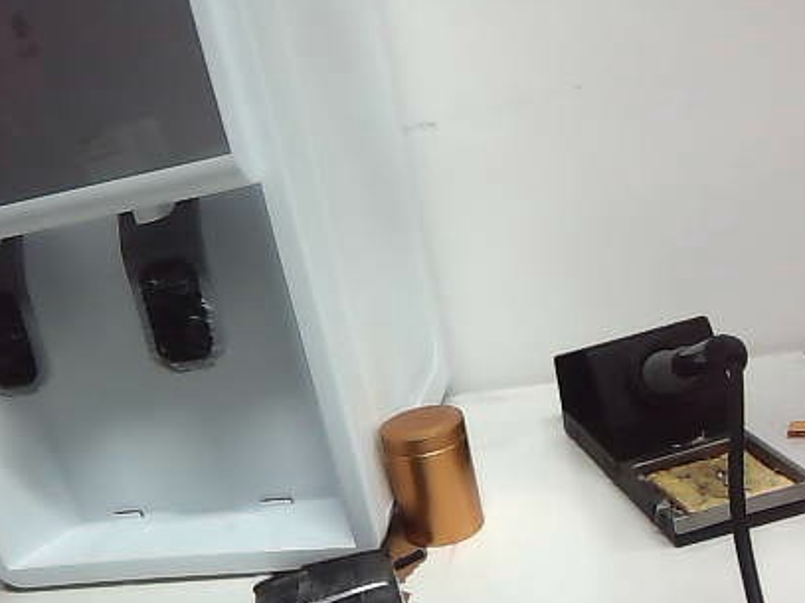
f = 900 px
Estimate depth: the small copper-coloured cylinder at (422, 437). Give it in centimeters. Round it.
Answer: 45 cm
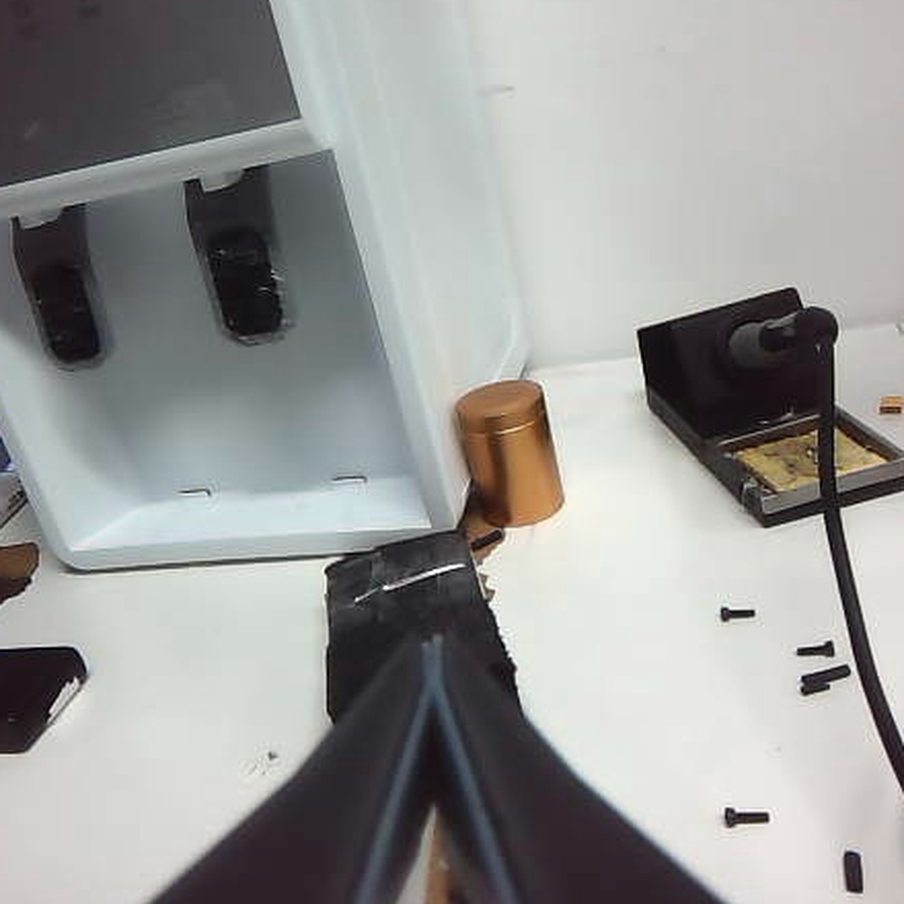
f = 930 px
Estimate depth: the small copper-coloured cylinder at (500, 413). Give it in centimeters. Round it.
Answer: 45 cm
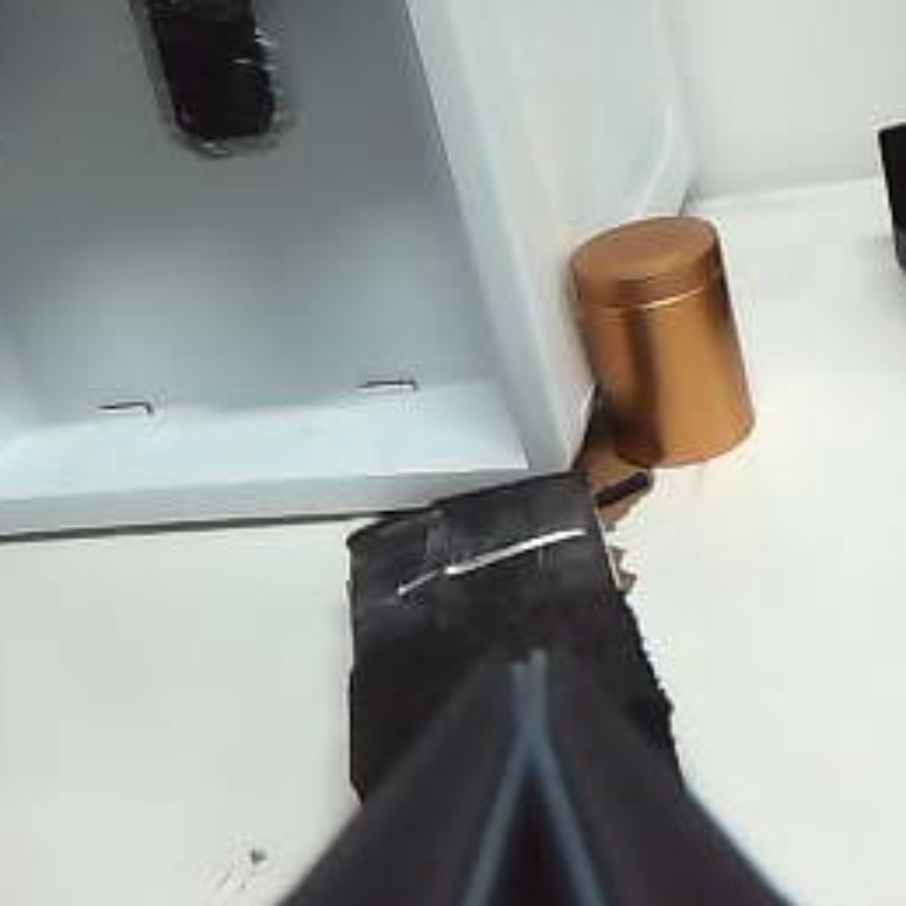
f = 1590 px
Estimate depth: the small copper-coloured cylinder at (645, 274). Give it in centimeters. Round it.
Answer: 45 cm
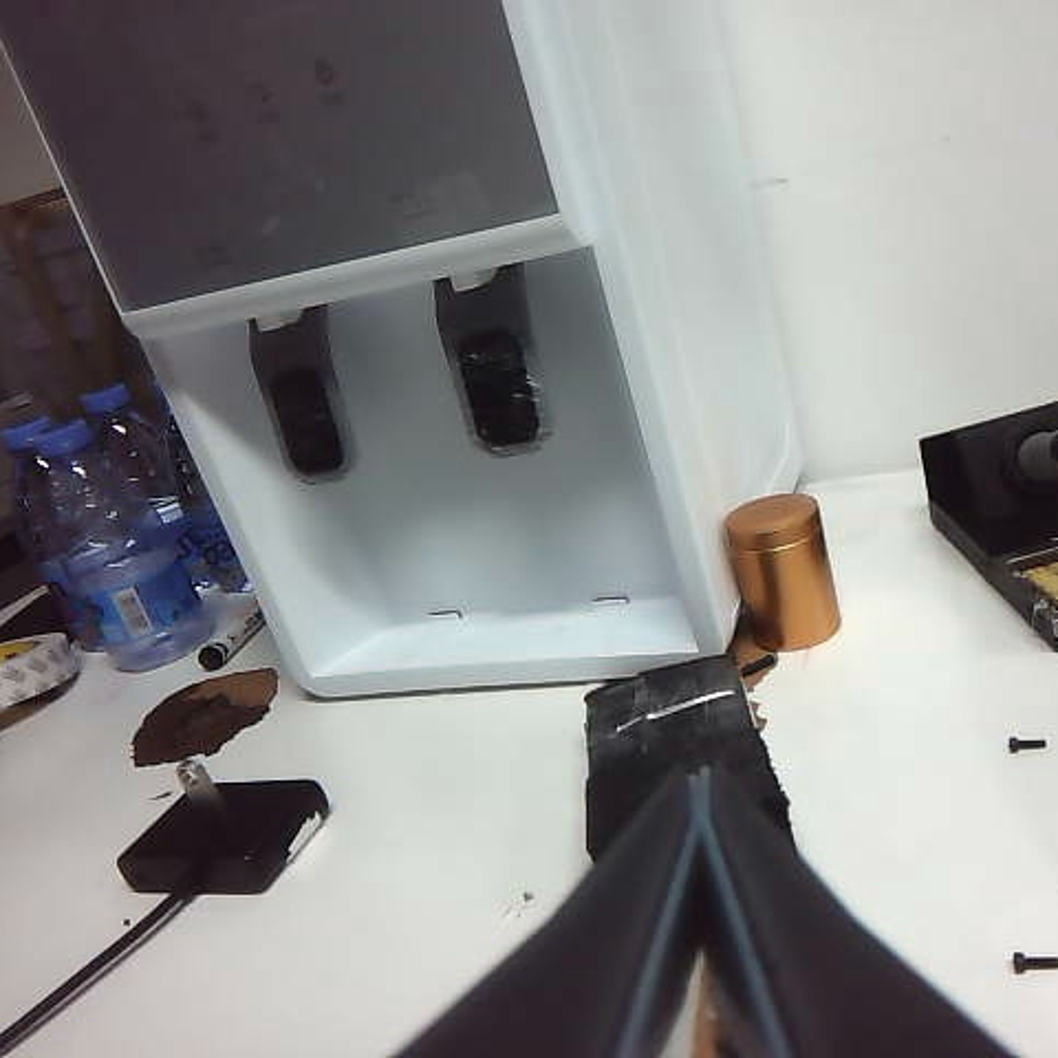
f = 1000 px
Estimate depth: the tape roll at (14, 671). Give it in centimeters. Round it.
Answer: 62 cm
